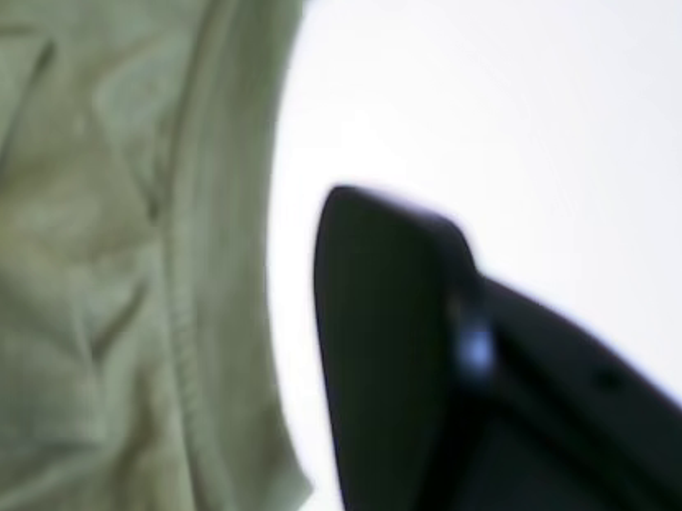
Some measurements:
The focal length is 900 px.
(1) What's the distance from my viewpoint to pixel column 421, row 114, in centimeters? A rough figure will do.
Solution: approximately 24 cm
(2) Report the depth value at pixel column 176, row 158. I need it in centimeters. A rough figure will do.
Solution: approximately 22 cm
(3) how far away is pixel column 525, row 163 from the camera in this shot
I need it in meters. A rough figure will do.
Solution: approximately 0.24 m
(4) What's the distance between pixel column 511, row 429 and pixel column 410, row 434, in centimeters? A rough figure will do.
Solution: approximately 1 cm
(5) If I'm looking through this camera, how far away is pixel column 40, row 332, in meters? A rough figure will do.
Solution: approximately 0.19 m
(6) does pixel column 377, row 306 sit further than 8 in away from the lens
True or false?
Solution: false
